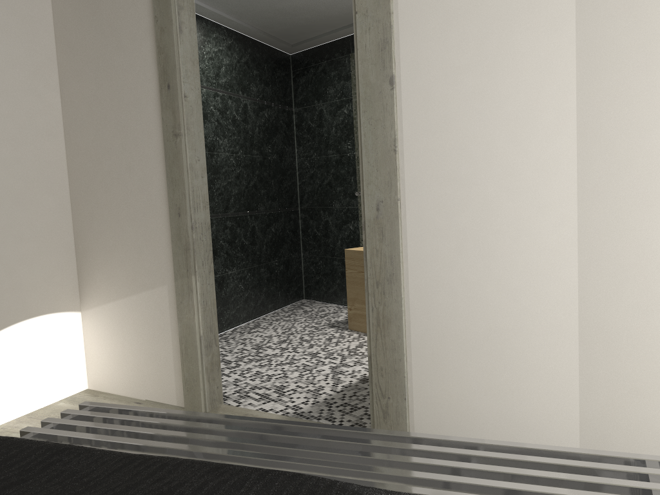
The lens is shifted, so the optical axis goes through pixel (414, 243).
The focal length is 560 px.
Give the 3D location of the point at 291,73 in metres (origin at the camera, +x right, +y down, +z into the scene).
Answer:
(-1.39, -1.92, 6.38)

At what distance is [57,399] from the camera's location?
352 centimetres

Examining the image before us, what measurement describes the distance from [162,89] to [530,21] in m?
2.05

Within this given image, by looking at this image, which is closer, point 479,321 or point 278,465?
point 278,465

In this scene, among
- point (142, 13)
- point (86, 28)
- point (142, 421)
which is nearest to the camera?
point (142, 421)

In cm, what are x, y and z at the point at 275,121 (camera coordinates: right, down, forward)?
(-149, -131, 604)

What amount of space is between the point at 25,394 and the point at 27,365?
0.55 feet

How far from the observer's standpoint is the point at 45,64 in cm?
346

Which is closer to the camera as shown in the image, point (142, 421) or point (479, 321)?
point (142, 421)

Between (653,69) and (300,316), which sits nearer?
(653,69)

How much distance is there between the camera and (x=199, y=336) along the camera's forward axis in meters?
3.21

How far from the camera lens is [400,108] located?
2497 mm

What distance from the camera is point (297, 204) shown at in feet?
21.3

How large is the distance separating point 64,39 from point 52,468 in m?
3.38

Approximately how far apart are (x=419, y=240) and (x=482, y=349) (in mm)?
558

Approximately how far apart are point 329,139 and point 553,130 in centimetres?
406

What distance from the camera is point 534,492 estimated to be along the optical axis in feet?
4.13

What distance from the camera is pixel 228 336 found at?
197 inches

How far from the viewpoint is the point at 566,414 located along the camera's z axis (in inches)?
95.3

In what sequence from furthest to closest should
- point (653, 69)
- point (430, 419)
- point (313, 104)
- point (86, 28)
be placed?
point (313, 104), point (86, 28), point (430, 419), point (653, 69)

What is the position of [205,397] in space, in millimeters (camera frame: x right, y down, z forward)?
(-1204, 886, 3240)

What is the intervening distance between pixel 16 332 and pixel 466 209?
2752mm

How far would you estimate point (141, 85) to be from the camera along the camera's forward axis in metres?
3.22
